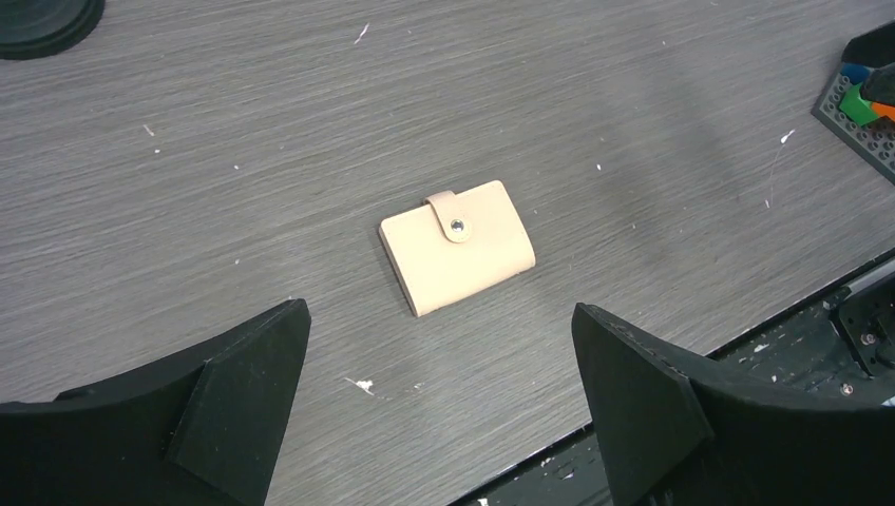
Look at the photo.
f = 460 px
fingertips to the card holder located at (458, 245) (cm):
19.7
